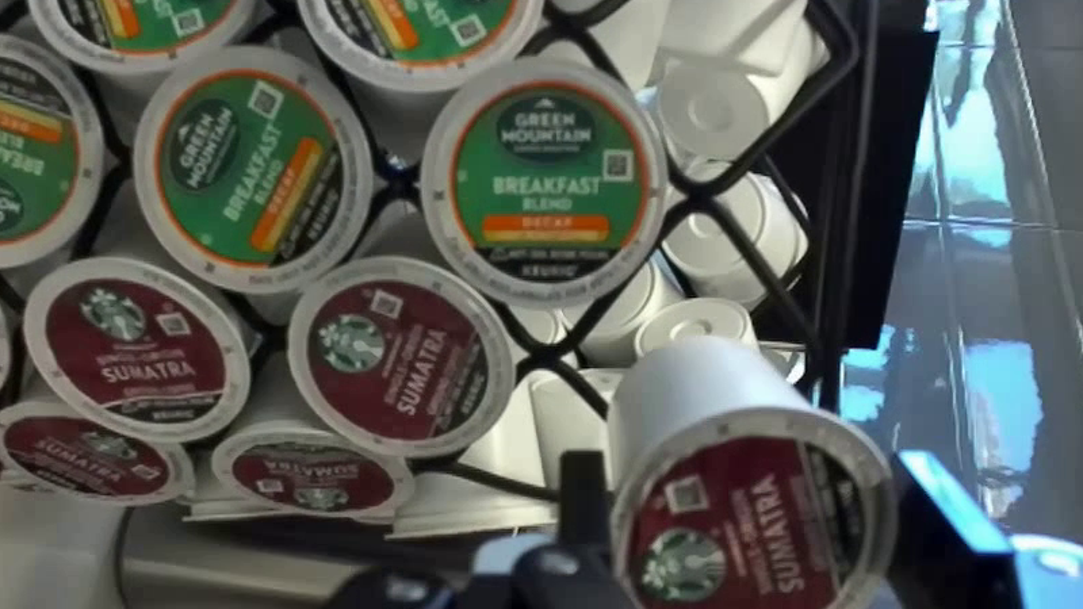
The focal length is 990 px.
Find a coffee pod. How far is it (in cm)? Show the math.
Pixel: (756, 516)
Edges: (610, 409), (861, 608)
Size in pixels = sqrt((861 - 610)^2 + (608 - 409)^2) = 320 px
Actual size ≈ 5.5 cm
Distance = focal length * actual size / size in pixels = 990 * 5.5 / 320 = 17.0 cm
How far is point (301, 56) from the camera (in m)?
0.219
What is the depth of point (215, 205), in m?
0.211
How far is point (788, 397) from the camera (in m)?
0.162
